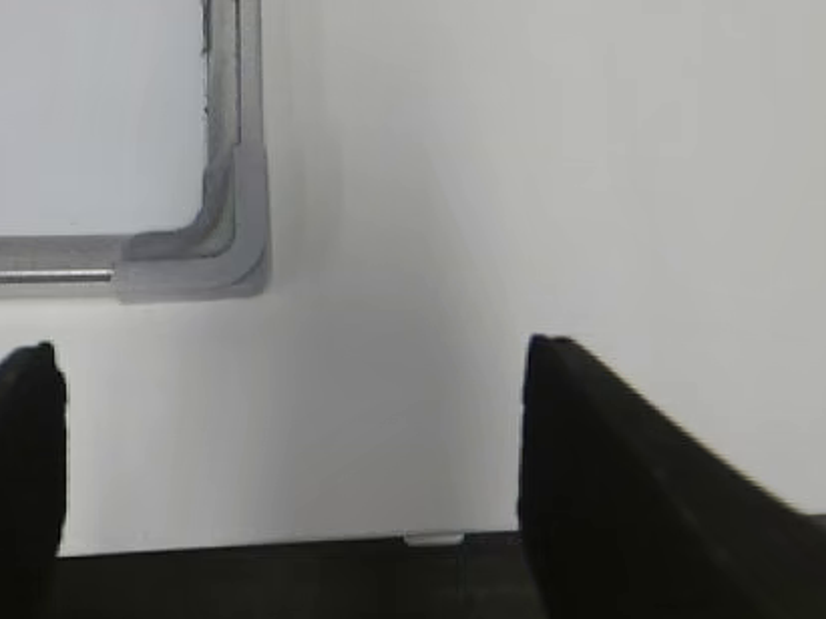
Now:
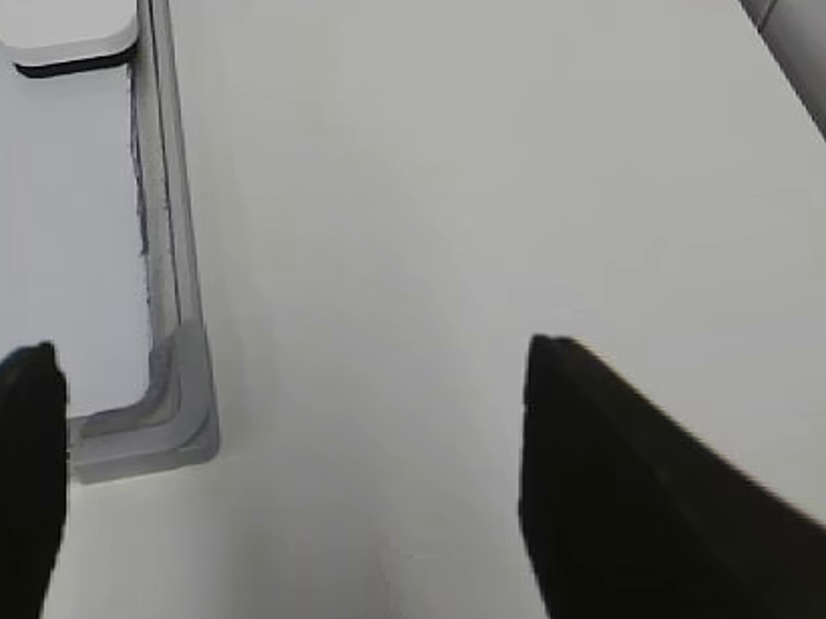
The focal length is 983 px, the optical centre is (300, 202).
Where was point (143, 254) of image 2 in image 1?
[205, 53]
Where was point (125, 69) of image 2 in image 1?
out of view
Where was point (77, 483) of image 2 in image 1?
[115, 303]
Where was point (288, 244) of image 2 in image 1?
[369, 58]
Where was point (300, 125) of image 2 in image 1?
out of view
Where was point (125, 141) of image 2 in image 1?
out of view
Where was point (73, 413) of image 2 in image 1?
[115, 227]
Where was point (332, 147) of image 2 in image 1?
out of view
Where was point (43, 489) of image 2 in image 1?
on the gripper
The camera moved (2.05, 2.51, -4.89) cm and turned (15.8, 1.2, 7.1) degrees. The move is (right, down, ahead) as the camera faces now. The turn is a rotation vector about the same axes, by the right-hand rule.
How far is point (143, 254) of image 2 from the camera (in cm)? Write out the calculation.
In image 1: (205, 53)
Lens distortion: small
Without the rotation = (205, 53) rotated by (-15.8, -1.2, -7.1) degrees = (183, 339)
Disparity in y = 339 - 254 = 85 px
Pixels from centre = 339 - 202 = 137 px
Depth = (focal length * move down - pixels from centre * move ahead) / disparity = (983 * 2.51 - 137 * (-4.89)) / 85 = (2467.33 - (-669.93)) / 85 = 3137.26 / 85 = 36.9 cm
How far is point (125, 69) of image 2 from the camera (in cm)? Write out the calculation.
In image 1: out of view, so can't triangulate
Depth ≈ 43.2 cm
